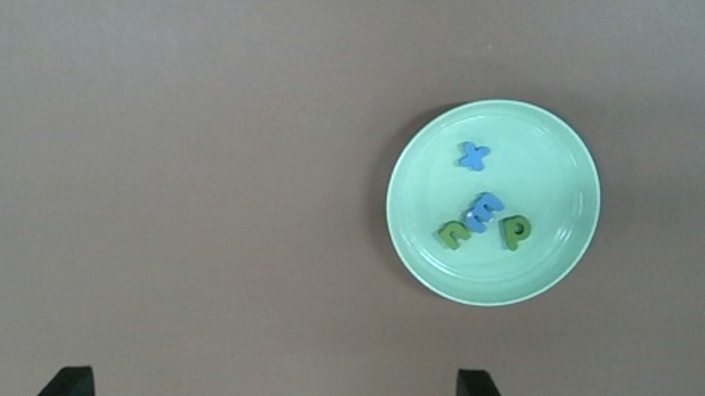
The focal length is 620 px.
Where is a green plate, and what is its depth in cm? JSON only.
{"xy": [537, 166], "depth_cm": 59.3}
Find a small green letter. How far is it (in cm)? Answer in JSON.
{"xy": [516, 228], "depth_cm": 59.8}
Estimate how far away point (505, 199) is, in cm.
60.0
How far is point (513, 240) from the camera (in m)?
0.60
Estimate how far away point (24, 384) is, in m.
0.66
